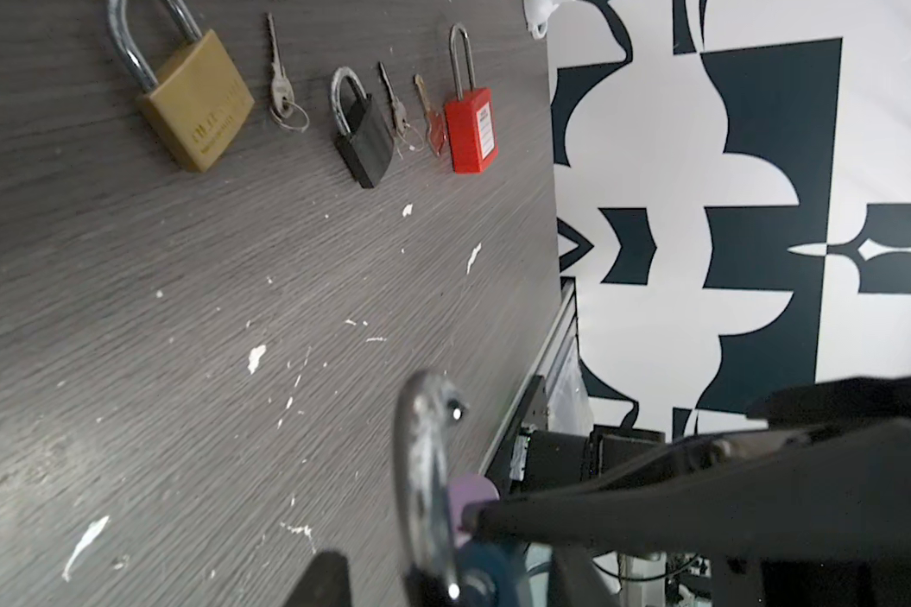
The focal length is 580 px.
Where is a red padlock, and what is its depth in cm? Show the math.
Position in the image: (472, 142)
Edges: (457, 23), (476, 173)
Apparent size = sqrt((476 - 457)**2 + (173 - 23)**2) = 151 px
Actual size ~ 10.1 cm
Distance = focal length * actual size / apparent size = 580 * 10.1 / 151 = 38.8 cm
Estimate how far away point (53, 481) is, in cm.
14.9
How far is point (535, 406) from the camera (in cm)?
56.1
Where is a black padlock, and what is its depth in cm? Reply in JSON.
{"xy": [363, 138], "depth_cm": 26.6}
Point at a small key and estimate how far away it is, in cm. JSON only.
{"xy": [282, 102], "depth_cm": 22.7}
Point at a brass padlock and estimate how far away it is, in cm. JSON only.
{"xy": [196, 102], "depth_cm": 17.7}
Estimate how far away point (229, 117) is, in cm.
18.9
